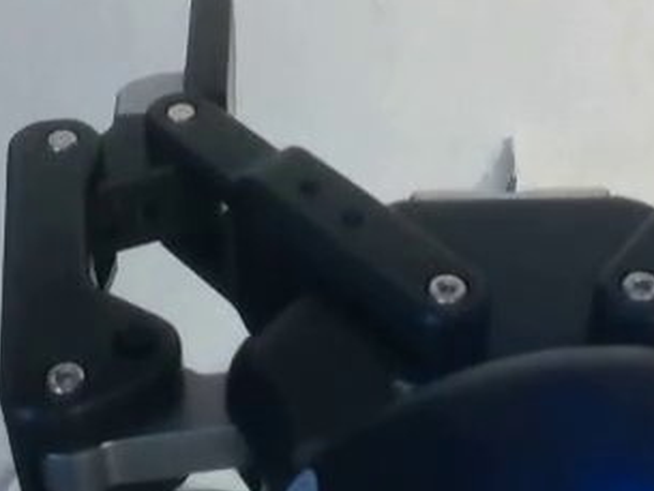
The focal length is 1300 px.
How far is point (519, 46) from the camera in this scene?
2.020 feet

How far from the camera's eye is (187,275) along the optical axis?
28.68 inches

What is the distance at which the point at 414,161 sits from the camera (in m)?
0.67

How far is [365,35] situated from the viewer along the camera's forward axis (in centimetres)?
61.2

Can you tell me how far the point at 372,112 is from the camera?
2.115ft

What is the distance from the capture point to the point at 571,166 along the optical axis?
0.67 metres

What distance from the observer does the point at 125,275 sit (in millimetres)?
731

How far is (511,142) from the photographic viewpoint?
659mm

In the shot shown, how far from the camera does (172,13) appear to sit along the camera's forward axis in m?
0.60
